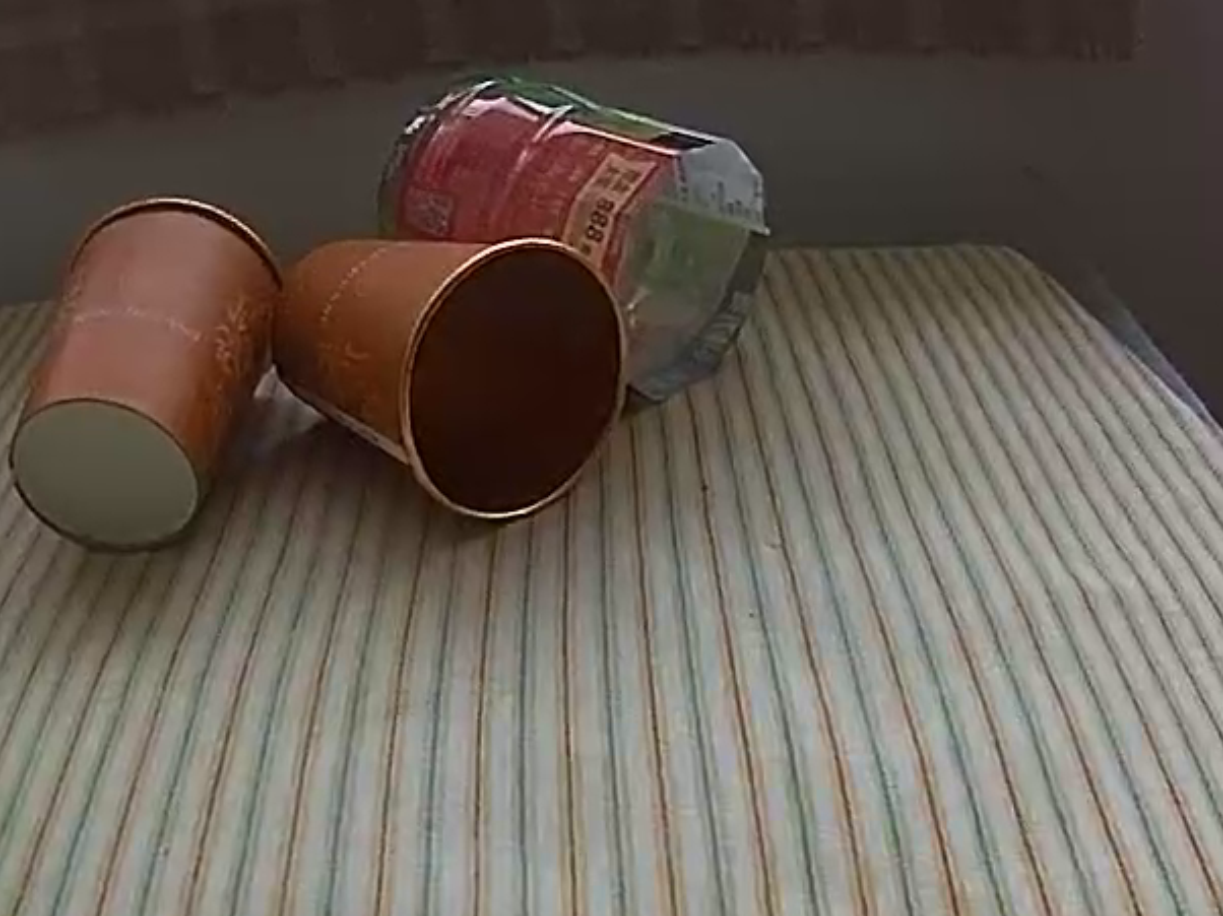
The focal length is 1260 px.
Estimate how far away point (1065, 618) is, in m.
0.285
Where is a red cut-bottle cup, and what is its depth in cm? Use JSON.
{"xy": [567, 200], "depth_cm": 33.6}
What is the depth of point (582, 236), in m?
0.332
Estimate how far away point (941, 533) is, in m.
0.315
